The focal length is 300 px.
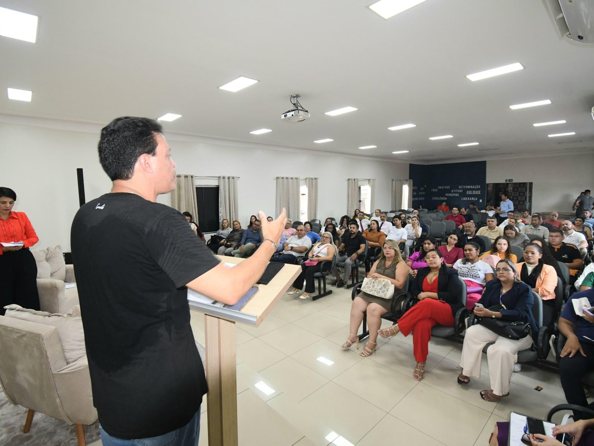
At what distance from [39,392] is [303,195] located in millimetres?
9264

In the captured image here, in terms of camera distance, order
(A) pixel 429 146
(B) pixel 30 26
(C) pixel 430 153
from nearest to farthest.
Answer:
(B) pixel 30 26
(A) pixel 429 146
(C) pixel 430 153

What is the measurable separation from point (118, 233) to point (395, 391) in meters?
2.74

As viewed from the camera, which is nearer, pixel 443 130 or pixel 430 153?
pixel 443 130

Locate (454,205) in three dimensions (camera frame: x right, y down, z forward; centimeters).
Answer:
(769, -86, 1535)

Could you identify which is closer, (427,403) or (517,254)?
(427,403)

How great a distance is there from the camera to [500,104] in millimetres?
5198

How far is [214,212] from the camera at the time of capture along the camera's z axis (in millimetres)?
8163

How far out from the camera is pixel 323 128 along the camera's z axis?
683 cm

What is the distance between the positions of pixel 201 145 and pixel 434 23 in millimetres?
6259

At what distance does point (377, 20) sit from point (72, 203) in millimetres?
6180

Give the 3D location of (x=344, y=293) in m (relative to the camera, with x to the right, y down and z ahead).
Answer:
(0.80, 1.18, 5.19)

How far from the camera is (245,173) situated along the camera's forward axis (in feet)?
28.5

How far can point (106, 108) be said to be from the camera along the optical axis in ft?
15.8

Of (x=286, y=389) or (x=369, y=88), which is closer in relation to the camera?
(x=286, y=389)

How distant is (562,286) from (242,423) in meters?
3.50

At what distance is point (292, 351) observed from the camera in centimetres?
326

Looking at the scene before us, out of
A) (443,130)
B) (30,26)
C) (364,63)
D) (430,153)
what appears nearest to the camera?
(30,26)

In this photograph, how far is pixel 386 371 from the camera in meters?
2.96

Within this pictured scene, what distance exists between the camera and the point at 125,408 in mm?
793

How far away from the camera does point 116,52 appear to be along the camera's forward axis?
9.33ft

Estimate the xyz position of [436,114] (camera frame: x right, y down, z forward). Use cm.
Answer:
(258, -201, 580)

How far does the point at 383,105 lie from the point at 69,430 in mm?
5400
